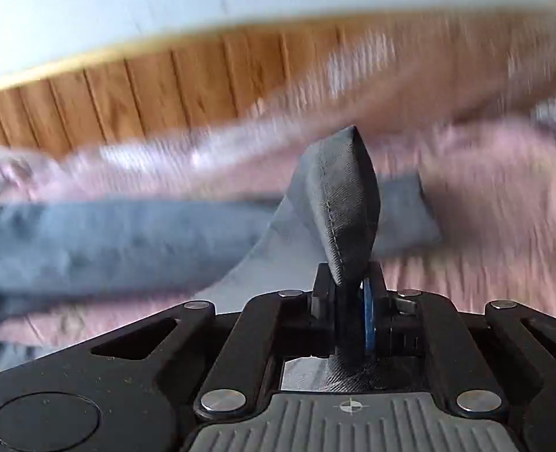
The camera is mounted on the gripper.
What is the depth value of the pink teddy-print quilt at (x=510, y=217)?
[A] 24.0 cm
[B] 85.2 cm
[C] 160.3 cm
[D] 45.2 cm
D
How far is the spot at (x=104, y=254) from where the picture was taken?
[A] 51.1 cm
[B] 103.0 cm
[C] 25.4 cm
A
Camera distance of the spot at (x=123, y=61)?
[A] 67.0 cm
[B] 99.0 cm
A
